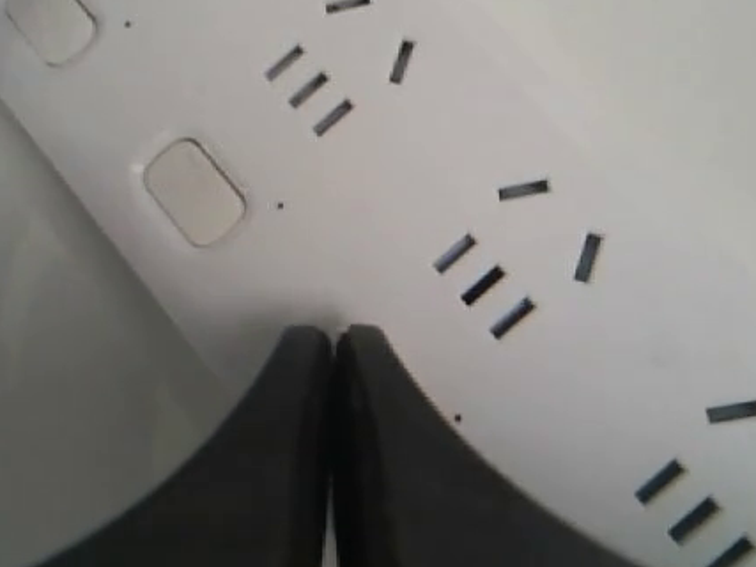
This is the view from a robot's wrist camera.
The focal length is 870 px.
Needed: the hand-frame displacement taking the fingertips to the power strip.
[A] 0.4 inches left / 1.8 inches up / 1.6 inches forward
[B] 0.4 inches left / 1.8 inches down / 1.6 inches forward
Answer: [A]
